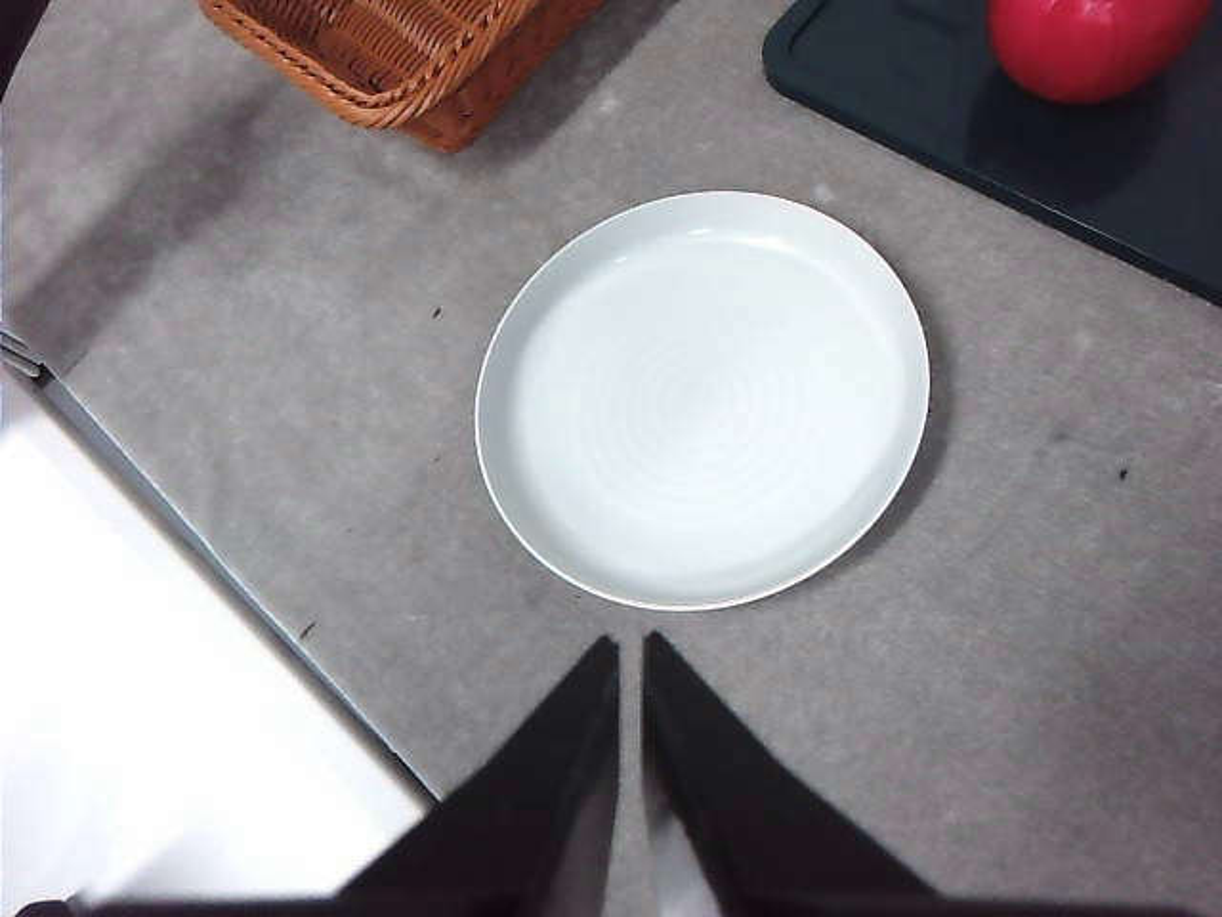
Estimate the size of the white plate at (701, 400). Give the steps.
Real span: about 18.5 cm
Edge pixels: (476, 401), (927, 401)
Apparent span = 927 - 476 = 451 px
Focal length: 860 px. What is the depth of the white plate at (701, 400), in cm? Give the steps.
Depth = focal length * real span / apparent span = 860 * 18.5 / 451 = 35.3 cm
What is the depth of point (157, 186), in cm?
50.2
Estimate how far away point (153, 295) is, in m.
0.471
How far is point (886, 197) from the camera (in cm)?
37.6
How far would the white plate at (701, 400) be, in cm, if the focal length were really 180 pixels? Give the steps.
Depth = focal length * real span / apparent span = 180 * 18.5 / 451 = 7.4 cm
